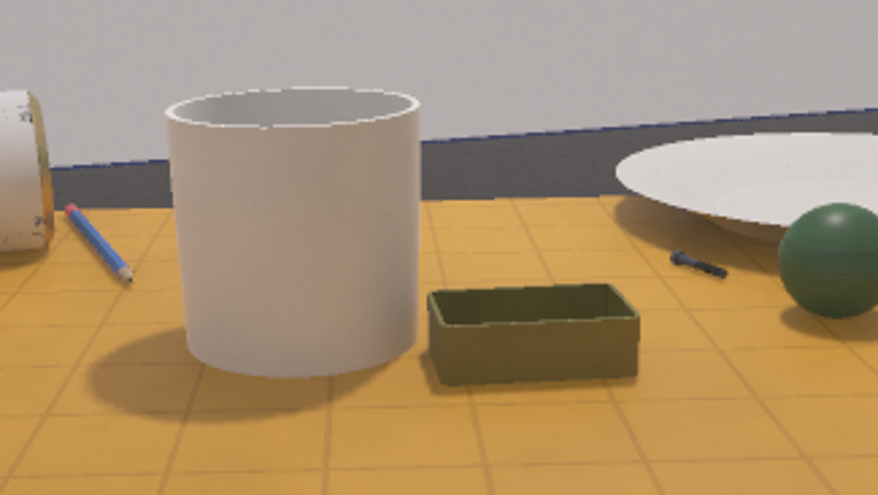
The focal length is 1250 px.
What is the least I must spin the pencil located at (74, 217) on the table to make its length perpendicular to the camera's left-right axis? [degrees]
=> 26 deg
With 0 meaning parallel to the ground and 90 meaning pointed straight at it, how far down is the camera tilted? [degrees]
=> 15 deg
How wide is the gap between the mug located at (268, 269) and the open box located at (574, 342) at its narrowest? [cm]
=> 0.5 cm
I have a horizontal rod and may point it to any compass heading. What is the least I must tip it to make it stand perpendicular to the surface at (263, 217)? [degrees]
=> 1 deg
